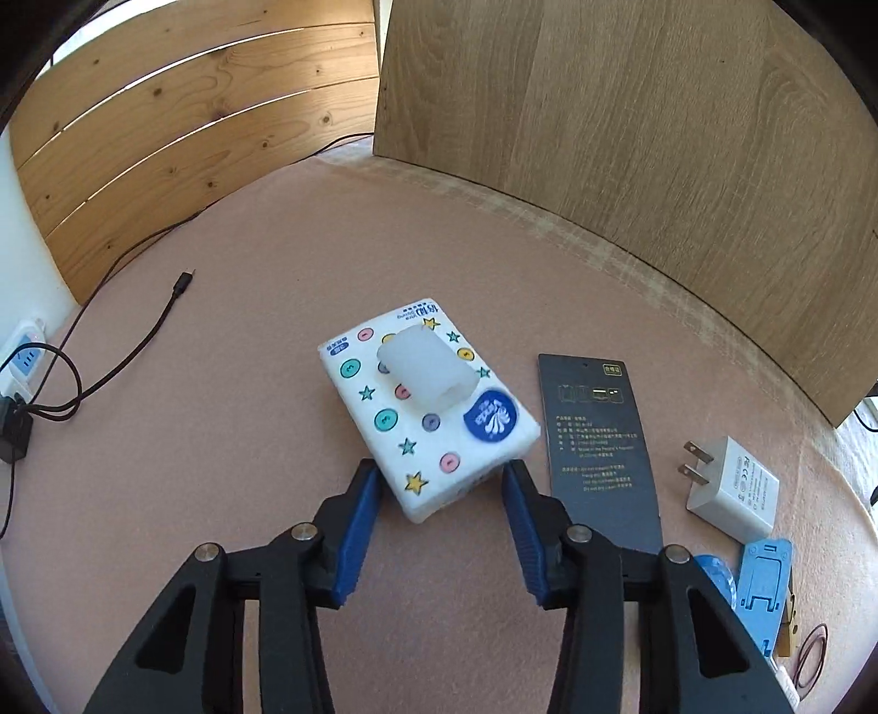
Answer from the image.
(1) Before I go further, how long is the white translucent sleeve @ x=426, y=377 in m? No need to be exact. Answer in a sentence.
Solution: That's around 0.03 m.
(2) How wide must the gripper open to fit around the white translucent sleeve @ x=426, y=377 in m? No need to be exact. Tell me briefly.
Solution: About 0.02 m across.
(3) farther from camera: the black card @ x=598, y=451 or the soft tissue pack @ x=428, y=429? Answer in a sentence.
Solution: The black card lies farther out.
